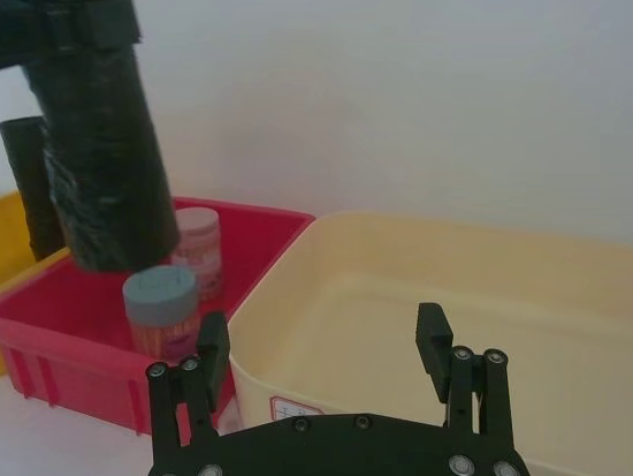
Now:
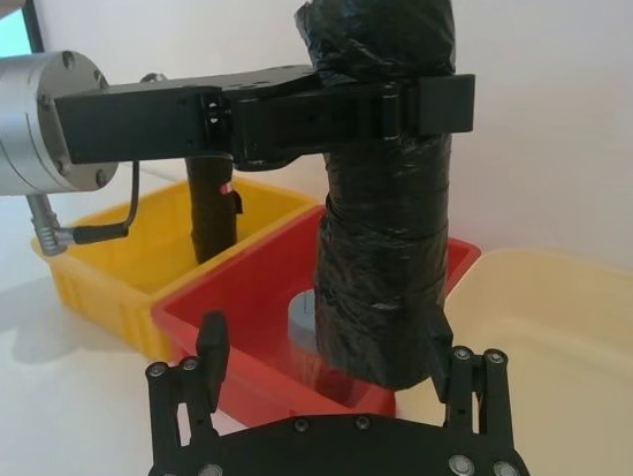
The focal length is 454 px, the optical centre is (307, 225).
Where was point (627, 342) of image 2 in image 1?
[443, 278]
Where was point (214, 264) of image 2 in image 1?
[51, 260]
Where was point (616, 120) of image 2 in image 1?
[408, 91]
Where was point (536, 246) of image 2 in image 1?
[368, 210]
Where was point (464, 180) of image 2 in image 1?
[298, 158]
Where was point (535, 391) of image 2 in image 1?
[372, 331]
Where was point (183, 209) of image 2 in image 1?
[20, 220]
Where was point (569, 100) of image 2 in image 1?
[370, 77]
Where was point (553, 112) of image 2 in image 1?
[360, 88]
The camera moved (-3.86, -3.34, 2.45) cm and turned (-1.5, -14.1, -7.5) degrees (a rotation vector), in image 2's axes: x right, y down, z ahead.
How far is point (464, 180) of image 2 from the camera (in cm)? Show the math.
Match in image 1: (298, 158)
Lens distortion: small
With the camera's turn undone = (298, 158) rotated by (1.5, 14.1, 7.5) degrees = (421, 151)
Shift in x = 421 − 464 = -43 px
Pixels from centre = 421 − 307 = 114 px
Depth = (focal length × move right − pixels from centre × move ahead) / shift = (454 × (-3.86) − 114 × 2.45) / (-43) = (-1752.44 − 279.3) / (-43) = -2031.74 / (-43) = 47.2 cm
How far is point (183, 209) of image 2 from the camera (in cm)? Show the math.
Match in image 1: (20, 220)
Lens distortion: small
With the camera's turn undone = (20, 220) rotated by (1.5, 14.1, 7.5) degrees = (161, 183)
Shift in y = 183 − 209 = -26 px
Pixels from centre = 183 − 225 = -42 px
Depth = (focal length × move down − pixels from centre × move ahead) / shift = (454 × (-3.34) − (-42) × 2.45) / (-26) = (-1516.36 − (-102.9)) / (-26) = -1413.46 / (-26) = 54.4 cm
